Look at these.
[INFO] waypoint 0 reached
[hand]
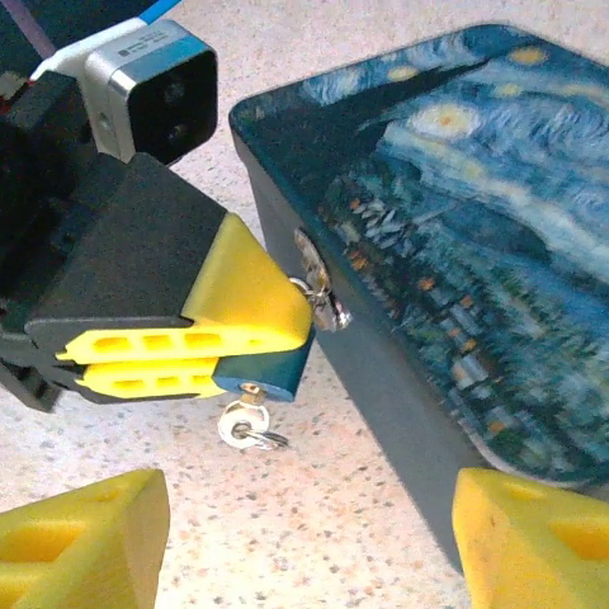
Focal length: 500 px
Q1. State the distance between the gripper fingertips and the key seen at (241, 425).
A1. 5.3 cm

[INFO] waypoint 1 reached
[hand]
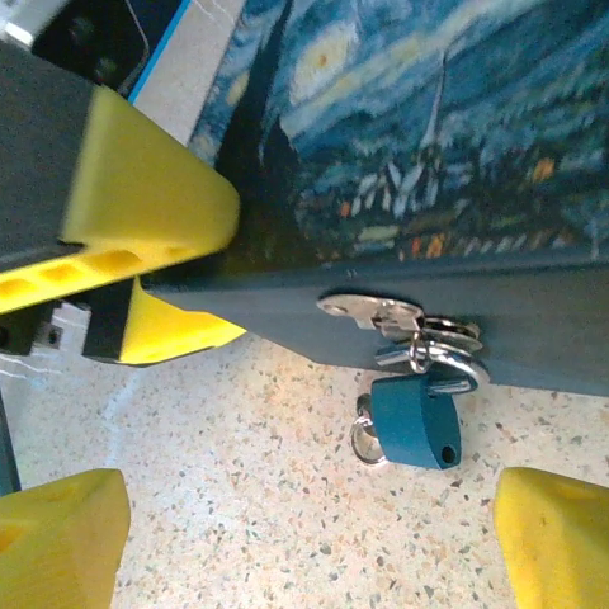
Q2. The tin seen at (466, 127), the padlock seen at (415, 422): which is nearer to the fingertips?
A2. the padlock

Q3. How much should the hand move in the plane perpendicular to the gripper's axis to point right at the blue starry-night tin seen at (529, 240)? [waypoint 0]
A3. right by 6.1 cm and up by 2.9 cm

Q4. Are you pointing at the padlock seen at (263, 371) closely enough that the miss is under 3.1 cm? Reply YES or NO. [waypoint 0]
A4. YES

